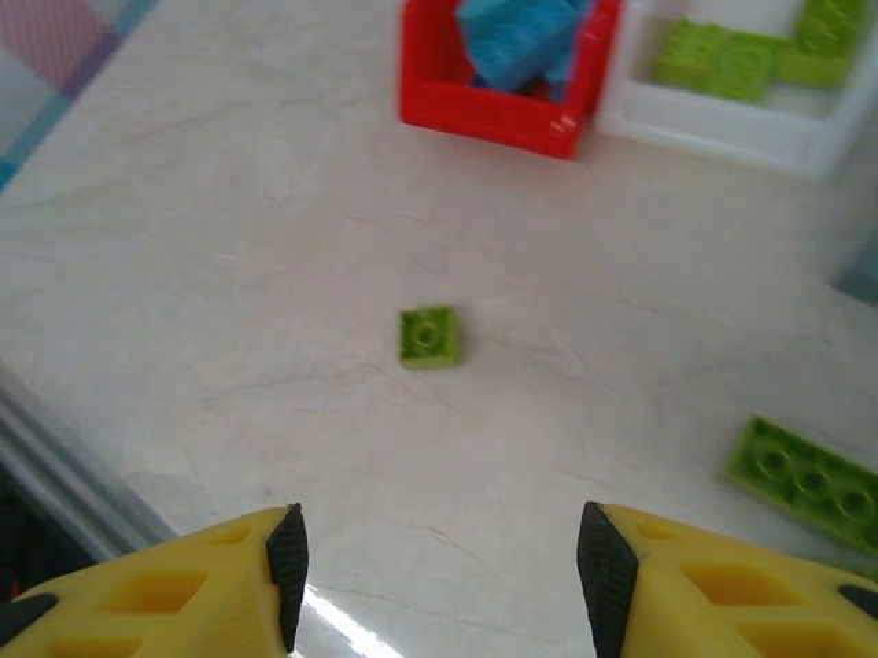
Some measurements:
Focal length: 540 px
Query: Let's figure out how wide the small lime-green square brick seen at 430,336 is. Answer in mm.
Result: roughly 35 mm
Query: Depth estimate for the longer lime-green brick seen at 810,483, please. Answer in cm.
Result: roughly 23.3 cm
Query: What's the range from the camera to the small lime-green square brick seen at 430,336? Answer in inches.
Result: roughly 12.0 in
